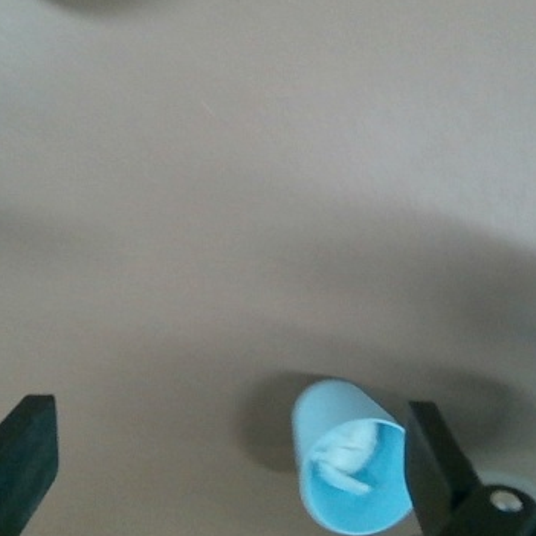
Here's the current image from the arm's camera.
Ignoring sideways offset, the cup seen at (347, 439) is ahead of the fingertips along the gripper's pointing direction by 0.207 metres.
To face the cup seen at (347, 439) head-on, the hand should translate 0.060 metres to the right and 0.105 metres down.
